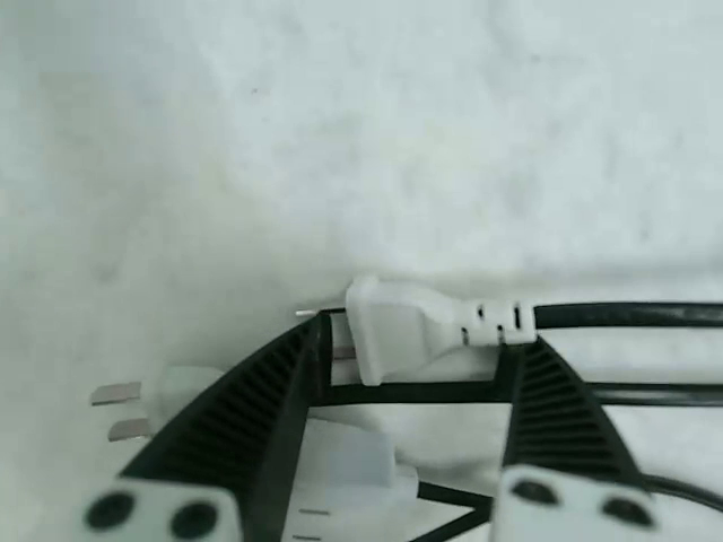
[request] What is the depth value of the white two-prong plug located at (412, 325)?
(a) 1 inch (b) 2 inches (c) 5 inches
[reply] (c)
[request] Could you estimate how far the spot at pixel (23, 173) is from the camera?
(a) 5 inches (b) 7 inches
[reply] (a)
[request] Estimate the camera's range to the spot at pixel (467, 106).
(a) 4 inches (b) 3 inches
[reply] (a)
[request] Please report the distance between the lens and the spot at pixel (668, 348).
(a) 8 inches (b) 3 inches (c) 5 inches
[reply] (c)
